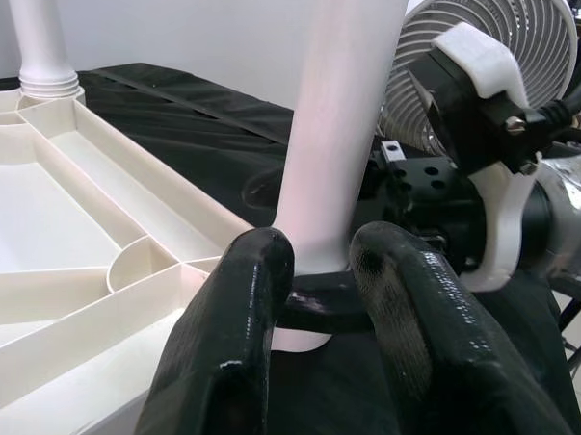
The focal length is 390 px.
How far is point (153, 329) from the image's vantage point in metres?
0.185

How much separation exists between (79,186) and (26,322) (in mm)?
109

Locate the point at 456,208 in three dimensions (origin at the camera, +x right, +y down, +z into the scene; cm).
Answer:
(6.6, -0.4, 15.7)

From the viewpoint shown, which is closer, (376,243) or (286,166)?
(376,243)

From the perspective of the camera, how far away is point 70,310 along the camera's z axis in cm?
18.3

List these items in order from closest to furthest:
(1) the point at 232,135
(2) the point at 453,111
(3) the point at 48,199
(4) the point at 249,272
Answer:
(4) the point at 249,272
(2) the point at 453,111
(3) the point at 48,199
(1) the point at 232,135

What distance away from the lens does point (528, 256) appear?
0.168 m

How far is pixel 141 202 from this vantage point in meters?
0.272

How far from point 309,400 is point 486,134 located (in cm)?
12.8

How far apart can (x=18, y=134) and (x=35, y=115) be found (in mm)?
30

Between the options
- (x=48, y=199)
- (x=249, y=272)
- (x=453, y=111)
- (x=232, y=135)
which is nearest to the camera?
(x=249, y=272)

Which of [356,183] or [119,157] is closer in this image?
[356,183]

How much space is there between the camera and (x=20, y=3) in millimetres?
315

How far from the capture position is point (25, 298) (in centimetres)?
17.5

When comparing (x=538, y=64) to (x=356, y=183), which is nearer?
(x=356, y=183)

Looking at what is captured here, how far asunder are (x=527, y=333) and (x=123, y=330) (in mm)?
217

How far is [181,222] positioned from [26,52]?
0.219m

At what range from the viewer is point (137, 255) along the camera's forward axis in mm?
201

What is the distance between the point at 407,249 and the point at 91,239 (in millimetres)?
203

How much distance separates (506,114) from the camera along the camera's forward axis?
124mm

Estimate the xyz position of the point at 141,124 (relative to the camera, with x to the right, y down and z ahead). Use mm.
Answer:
(-151, -94, 397)

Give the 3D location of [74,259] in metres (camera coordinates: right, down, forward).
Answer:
(-0.115, 0.023, 0.209)

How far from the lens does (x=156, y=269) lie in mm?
208
